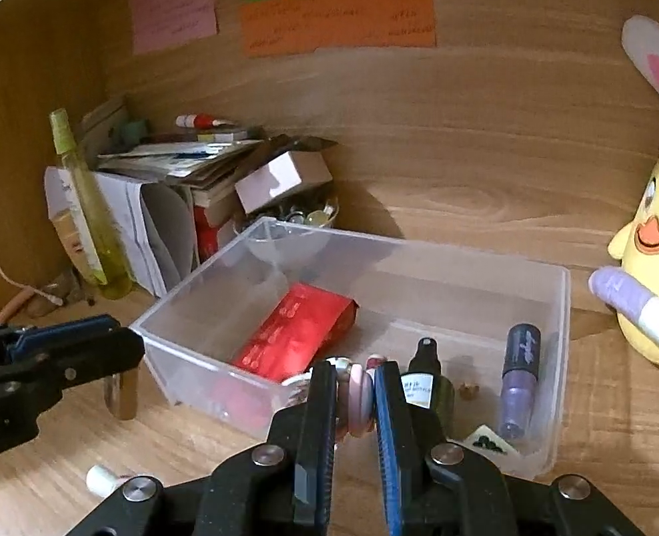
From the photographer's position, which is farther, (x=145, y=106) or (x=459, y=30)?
(x=145, y=106)

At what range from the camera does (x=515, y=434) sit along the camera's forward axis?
22.0cm

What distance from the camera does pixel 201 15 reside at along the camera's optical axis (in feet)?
1.29

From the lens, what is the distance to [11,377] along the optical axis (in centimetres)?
10.9

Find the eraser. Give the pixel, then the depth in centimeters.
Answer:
(121, 395), 16.4 centimeters

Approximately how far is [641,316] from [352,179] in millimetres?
313

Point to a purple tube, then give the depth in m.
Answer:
[517,382], 0.242 m

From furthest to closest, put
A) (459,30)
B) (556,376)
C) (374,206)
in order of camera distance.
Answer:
1. (374,206)
2. (459,30)
3. (556,376)

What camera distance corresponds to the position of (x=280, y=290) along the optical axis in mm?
386

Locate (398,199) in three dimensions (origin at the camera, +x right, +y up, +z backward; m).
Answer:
(0.072, 0.071, -0.423)

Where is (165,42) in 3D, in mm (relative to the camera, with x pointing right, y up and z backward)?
(-207, 281, -431)

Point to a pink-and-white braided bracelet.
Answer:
(357, 405)

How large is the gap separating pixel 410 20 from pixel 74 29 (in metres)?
0.47

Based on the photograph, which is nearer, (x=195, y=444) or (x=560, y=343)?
(x=560, y=343)

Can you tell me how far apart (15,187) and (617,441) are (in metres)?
0.67

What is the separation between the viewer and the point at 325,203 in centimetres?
40.6

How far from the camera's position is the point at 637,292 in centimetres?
21.4

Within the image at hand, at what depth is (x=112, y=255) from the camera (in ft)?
1.37

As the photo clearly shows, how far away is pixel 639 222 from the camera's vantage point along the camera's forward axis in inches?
9.83

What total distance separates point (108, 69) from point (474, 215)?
0.54m
